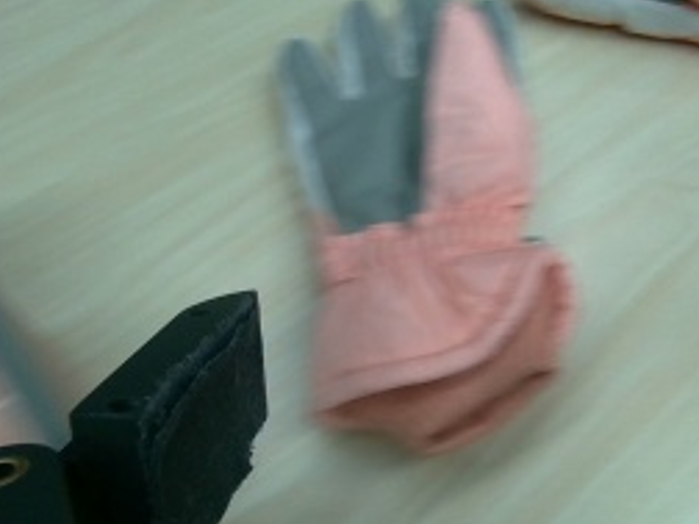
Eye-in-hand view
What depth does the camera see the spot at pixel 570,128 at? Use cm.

28.4 centimetres

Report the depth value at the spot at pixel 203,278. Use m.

0.258 metres

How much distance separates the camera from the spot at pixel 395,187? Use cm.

23.5 centimetres

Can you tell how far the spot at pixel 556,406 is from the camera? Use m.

0.216 metres

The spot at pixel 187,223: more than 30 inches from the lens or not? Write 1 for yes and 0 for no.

0

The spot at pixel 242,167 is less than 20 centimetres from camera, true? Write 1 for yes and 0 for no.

0

